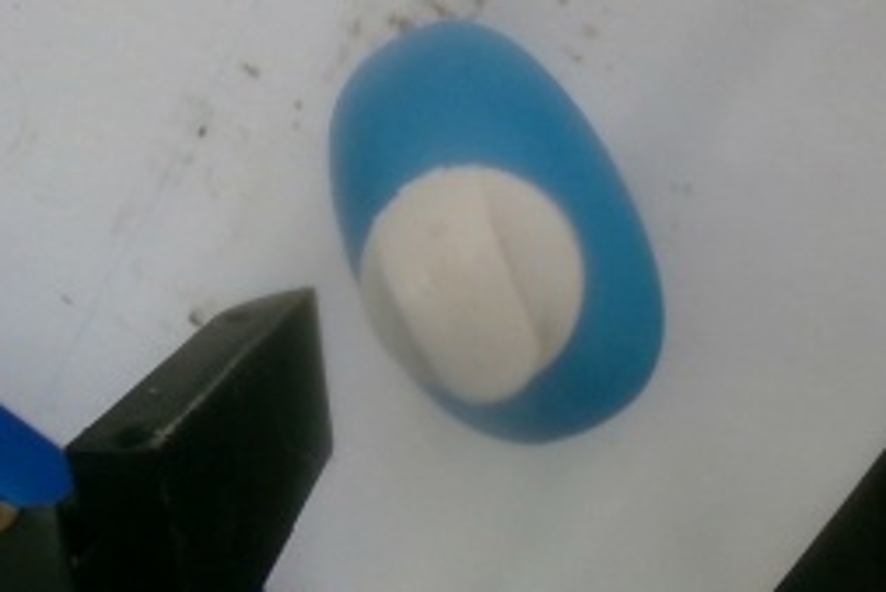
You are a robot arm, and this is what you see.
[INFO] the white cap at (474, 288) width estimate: 1.3 in.
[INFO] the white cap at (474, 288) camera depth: 3.9 in.
